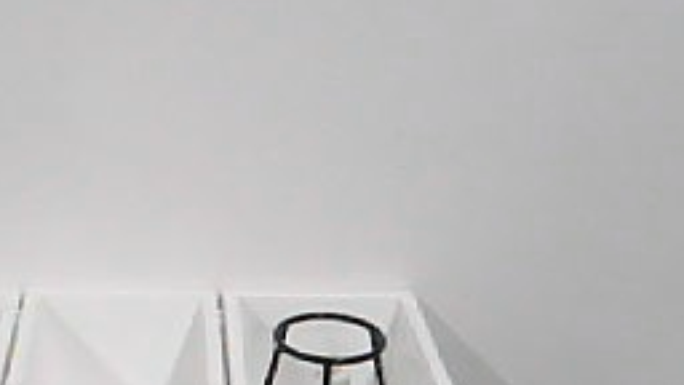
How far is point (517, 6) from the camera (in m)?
0.994
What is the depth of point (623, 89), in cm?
102.1
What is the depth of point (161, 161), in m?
1.041
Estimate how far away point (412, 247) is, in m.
1.063
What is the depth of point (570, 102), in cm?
101.9
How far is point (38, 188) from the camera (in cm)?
105.0
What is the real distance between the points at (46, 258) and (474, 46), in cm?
37.3
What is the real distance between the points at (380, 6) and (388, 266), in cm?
20.7
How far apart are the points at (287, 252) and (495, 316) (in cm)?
18.2
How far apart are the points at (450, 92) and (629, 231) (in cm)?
19.4
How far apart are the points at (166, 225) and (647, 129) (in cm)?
38.6
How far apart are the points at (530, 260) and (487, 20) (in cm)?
19.8
